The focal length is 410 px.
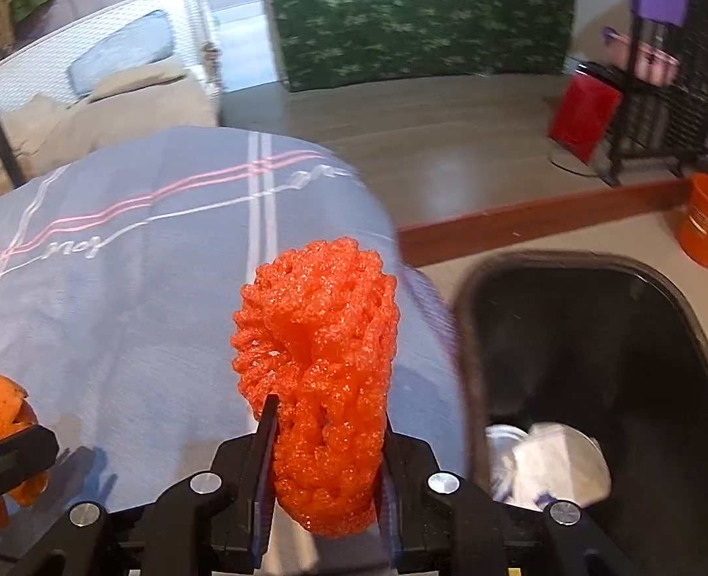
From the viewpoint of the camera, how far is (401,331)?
19.3cm

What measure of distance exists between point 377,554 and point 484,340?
24.9 centimetres

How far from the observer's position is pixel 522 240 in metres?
1.219

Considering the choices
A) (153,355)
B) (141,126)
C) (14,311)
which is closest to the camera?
(153,355)

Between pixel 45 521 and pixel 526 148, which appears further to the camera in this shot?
pixel 526 148

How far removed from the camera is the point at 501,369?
1.249ft

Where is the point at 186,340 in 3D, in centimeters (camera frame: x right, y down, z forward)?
(-9.3, 2.8, 21.0)

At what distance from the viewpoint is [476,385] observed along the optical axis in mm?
222

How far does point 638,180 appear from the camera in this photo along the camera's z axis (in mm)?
1225

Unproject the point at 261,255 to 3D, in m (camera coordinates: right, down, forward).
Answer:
(-0.061, -0.022, 0.262)

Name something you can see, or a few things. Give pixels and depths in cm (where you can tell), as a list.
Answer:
- peel [2,409]: 11.1 cm
- red box [585,110]: 125.0 cm
- orange foam fruit net [318,370]
- black trash bin [608,449]: 33.8 cm

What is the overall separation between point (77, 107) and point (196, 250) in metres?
1.415

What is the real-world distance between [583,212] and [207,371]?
1371 mm

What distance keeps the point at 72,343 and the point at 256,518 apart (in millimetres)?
234

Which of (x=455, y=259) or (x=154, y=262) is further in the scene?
(x=455, y=259)

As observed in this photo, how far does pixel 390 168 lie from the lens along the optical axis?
1319mm

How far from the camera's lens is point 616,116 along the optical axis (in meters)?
1.110

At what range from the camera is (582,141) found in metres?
1.302
